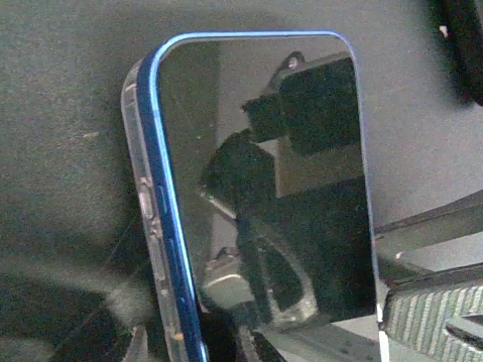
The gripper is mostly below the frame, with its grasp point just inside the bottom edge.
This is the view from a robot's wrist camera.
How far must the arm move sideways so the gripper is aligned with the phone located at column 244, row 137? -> 1.3 centimeters to the right.
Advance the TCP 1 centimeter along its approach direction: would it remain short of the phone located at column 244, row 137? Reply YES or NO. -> YES.
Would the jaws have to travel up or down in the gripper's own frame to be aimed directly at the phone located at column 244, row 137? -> Up.
